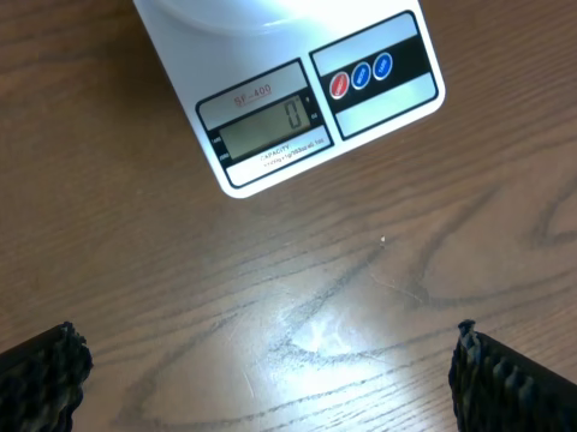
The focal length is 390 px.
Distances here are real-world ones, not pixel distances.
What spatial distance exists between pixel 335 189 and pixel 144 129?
127 millimetres

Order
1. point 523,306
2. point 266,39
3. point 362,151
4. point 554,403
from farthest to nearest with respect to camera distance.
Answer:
point 523,306
point 362,151
point 266,39
point 554,403

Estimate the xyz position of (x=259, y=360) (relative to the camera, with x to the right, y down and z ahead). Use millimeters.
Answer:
(-20, 96, 259)

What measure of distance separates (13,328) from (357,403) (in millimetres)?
232

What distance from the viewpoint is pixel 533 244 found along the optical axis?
0.906ft

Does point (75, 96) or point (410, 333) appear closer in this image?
point (75, 96)

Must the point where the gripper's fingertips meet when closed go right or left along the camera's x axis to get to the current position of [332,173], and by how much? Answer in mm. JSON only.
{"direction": "right", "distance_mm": 33}

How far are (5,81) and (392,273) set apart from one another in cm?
27.2

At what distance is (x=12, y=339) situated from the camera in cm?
24.0

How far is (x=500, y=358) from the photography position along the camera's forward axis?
83 mm

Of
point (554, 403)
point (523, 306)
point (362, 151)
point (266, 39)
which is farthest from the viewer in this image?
point (523, 306)

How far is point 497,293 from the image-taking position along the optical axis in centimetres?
27.5

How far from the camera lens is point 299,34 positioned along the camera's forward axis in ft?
0.736

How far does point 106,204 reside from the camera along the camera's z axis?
0.788 feet

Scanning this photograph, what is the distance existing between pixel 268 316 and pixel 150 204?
10.5 cm

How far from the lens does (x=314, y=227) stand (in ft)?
0.843

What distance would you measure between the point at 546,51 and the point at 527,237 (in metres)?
0.126

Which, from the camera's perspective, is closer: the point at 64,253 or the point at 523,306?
the point at 64,253

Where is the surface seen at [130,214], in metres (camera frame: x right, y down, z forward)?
(-0.100, -0.001, 0.242)

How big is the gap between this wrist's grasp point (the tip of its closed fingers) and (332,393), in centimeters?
19.6

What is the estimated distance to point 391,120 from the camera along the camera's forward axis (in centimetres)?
24.3

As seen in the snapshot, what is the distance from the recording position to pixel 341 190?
0.257 meters

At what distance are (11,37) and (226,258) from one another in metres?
0.187

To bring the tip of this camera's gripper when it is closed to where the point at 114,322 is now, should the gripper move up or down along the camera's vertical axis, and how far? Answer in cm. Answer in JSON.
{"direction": "down", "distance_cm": 3.5}

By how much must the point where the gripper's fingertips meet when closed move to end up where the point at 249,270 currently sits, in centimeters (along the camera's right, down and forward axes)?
(-2.1, 0.2, 15.9)

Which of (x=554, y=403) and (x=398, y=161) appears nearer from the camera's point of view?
(x=554, y=403)

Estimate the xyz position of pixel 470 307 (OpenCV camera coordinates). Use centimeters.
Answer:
(12.6, 6.4, 27.4)
